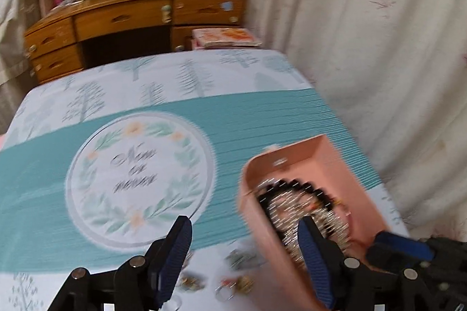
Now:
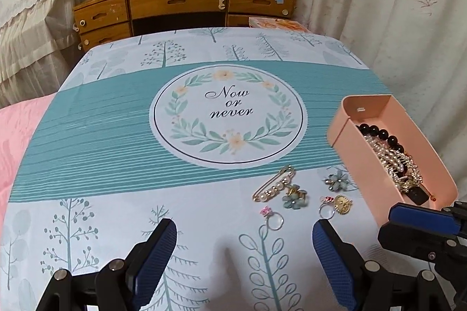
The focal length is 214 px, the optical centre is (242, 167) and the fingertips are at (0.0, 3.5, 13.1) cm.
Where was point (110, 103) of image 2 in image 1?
[36, 173]
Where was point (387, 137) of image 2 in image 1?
[313, 191]
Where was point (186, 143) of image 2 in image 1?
[94, 223]
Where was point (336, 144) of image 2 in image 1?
[244, 211]
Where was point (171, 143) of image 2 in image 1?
[82, 223]
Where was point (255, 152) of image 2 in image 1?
[154, 231]
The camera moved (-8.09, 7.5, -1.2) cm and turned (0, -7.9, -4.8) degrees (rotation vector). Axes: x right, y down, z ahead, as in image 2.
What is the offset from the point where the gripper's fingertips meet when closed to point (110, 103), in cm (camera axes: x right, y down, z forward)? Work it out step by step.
Same point in image 1: (36, 173)
Lens distortion: too large to triangulate
Estimated depth ≈ 25.3 cm
Right of the camera ≈ -18.9 cm
Down from the camera ≈ -9.1 cm
Offset = (right, down, depth) - fingertips = (-18.9, -9.1, 25.3) - (0.0, 3.5, 13.1) = (-18.9, -12.6, 12.2) cm
If I closed now, would that point be between the fingertips? no
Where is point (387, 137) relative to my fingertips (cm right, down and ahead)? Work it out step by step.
Same point in image 1: (313, 191)
Lens distortion: too large to triangulate
Estimated depth ≈ 23.3 cm
Right of the camera ≈ 19.1 cm
Down from the camera ≈ -3.9 cm
Offset = (right, down, depth) - fingertips = (19.1, -3.9, 23.3) - (0.0, 3.5, 13.1) = (19.1, -7.4, 10.2) cm
If I closed now, would that point be between the fingertips? no
